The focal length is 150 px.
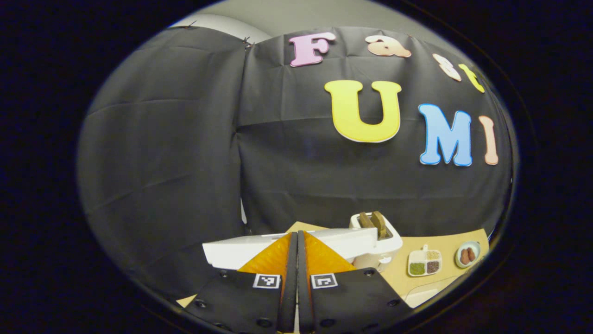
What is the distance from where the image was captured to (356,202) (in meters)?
0.671

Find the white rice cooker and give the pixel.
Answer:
(222, 253)

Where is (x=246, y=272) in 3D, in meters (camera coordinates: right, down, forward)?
(-0.034, 0.076, 0.072)

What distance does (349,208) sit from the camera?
2.262 ft

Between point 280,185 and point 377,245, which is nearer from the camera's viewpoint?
point 377,245

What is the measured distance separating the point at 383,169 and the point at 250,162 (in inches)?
28.48

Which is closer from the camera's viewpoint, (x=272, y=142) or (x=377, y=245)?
(x=377, y=245)

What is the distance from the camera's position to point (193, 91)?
0.545m

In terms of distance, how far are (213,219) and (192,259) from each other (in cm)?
31.9

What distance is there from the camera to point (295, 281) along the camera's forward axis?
0.063 m

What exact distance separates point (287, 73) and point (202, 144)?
0.652 meters

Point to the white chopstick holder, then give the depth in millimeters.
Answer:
[381, 246], 325 millimeters

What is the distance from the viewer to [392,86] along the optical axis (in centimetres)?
46.8

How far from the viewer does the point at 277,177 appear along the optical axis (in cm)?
80.4

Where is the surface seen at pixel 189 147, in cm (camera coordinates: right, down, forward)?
(-53.8, -13.2, 59.1)

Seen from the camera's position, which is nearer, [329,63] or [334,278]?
[334,278]

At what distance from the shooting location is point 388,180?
1.941ft

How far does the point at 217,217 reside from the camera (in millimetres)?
721

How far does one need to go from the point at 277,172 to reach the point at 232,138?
0.373m
